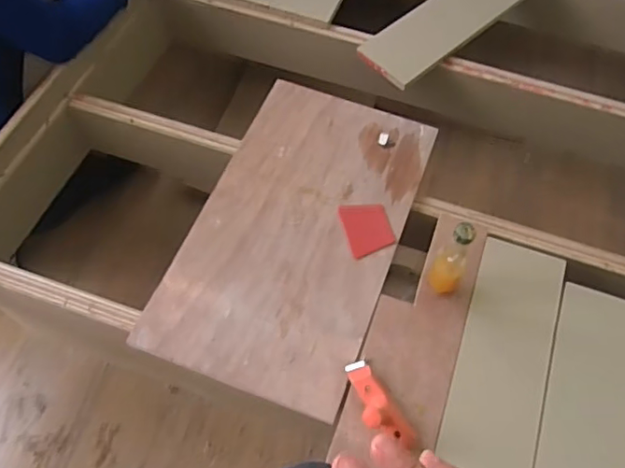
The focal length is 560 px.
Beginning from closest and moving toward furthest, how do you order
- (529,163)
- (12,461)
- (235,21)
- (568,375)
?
(568,375) → (12,461) → (235,21) → (529,163)

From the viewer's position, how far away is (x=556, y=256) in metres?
1.011

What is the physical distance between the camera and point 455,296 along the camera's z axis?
969mm

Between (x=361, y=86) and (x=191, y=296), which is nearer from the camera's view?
(x=191, y=296)

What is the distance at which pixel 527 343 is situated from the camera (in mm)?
933

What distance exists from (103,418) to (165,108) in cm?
107.7

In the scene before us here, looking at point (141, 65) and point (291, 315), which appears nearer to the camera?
point (291, 315)

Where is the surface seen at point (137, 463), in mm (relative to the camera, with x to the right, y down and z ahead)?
(-384, 509, 1250)

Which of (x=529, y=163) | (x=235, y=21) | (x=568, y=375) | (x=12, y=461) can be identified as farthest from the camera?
(x=529, y=163)

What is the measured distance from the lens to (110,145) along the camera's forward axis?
1.337m

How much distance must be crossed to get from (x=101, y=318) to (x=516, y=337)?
71.4 centimetres

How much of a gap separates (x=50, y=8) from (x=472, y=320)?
1.013 metres

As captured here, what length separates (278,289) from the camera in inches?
38.50

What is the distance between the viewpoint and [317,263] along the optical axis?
99.6 cm

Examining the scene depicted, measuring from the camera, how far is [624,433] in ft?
2.824

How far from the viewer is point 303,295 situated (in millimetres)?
972

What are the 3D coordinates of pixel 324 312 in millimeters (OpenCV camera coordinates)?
(23, 135, 958)

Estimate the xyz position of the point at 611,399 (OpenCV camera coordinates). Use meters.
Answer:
(0.486, 0.268, 0.886)

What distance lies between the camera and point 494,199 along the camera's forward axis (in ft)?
5.158

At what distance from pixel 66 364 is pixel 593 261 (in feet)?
3.842

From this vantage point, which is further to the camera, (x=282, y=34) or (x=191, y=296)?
(x=282, y=34)

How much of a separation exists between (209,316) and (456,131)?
1.023 meters

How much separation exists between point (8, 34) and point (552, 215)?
1.379 m
